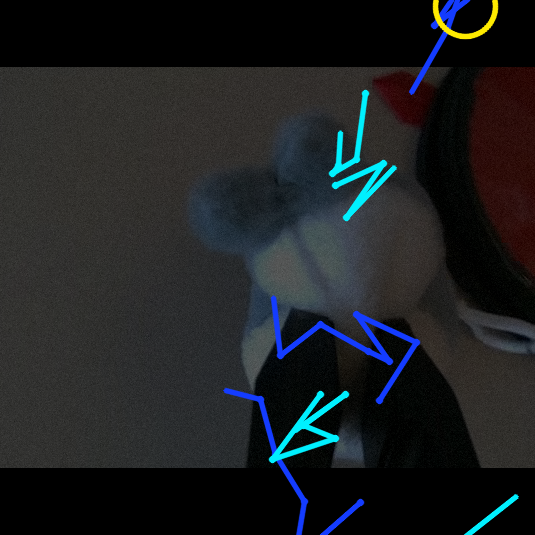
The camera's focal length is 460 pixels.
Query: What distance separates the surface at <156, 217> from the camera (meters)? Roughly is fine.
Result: 0.19
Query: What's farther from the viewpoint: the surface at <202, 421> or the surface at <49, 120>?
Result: surface at <49, 120>
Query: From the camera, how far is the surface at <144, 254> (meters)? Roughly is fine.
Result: 0.19
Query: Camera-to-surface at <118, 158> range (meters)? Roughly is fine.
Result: 0.20
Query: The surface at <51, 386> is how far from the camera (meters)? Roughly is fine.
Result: 0.17
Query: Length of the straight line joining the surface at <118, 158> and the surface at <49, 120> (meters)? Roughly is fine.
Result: 0.04
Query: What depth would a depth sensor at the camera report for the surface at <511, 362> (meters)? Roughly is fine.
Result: 0.18
